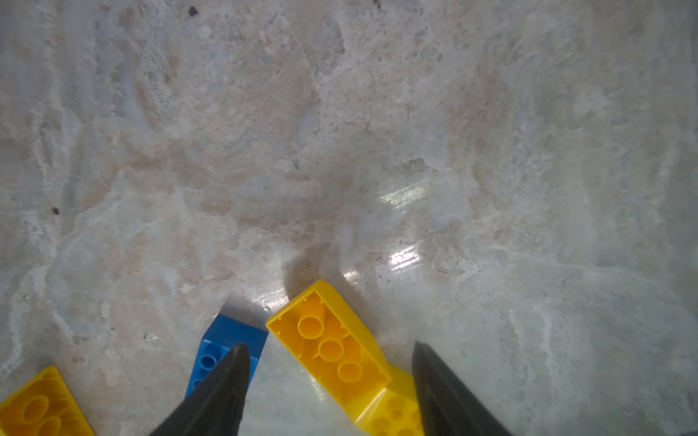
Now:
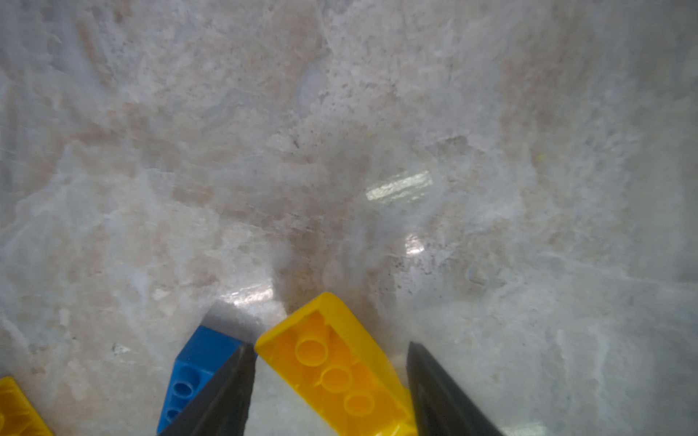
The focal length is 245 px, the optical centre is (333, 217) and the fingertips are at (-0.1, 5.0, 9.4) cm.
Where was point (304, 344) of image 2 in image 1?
[305, 320]
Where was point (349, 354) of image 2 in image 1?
[341, 328]
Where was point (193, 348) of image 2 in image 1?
[215, 331]
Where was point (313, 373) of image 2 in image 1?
[312, 346]
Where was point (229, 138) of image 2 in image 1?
[246, 163]
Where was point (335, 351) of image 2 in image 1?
[329, 326]
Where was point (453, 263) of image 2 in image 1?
[421, 256]
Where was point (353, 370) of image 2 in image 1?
[344, 342]
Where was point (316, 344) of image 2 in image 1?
[314, 320]
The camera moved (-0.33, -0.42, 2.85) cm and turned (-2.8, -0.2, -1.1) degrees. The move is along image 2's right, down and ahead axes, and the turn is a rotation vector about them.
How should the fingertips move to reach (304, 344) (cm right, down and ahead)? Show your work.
In image 1: (305, 320)
Lens distortion: small
Corrected for the turn = (305, 320) rotated by (2.8, 0.2, 1.1) degrees = (305, 306)
Parallax in y = 306 − 344 = -38 px
Pixels from centre = 306 − 217 = 89 px
Depth = (focal length × move down − pixels from centre × move ahead) / parallax = (245 × (-0.42) − 89 × 2.85) / (-38) = (-102.9 − 253.65) / (-38) = -356.55 / (-38) = 9.4 cm
Right of the camera ≈ -1.1 cm
Down from the camera ≈ 4.6 cm
From the fingertips = (right, down, depth) − fingertips = (-1.1, 4.6, 9.4) − (-0.1, 5.0, 9.4) = (-1.0, -0.4, 0.0) cm
Is that point where the fingertips would close? yes
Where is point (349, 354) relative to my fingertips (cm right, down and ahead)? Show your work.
In image 1: (341, 328)
Lens distortion: small
Corrected for the turn = (341, 328) rotated by (2.8, 0.2, 1.1) degrees = (340, 314)
Parallax in y = 314 − 354 = -40 px
Pixels from centre = 314 − 217 = 97 px
Depth = (focal length × move down − pixels from centre × move ahead) / parallax = (245 × (-0.42) − 97 × 2.85) / (-40) = (-102.9 − 276.45) / (-40) = -379.35 / (-40) = 9.5 cm
Right of the camera ≈ 0.7 cm
Down from the camera ≈ 5.0 cm
From the fingertips = (right, down, depth) − fingertips = (0.7, 5.0, 9.5) − (-0.1, 5.0, 9.4) = (0.8, 0.0, 0.1) cm
Is that point where the fingertips would close? yes
